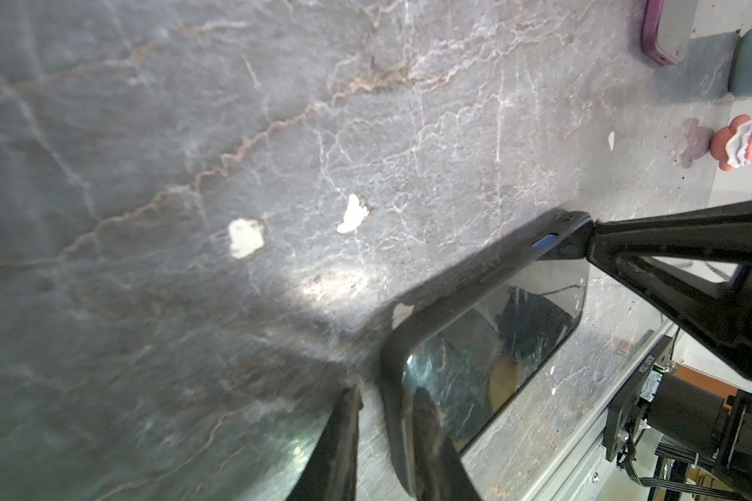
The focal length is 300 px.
[request] Does pushing the gripper 30 cm ahead make its fingertips overshoot the pink case at (651, 48)? True or false?
[reply] True.
[request] To place the pink case at (651, 48) at the horizontal centre of the image, should we move it left or right?
[reply] Left.
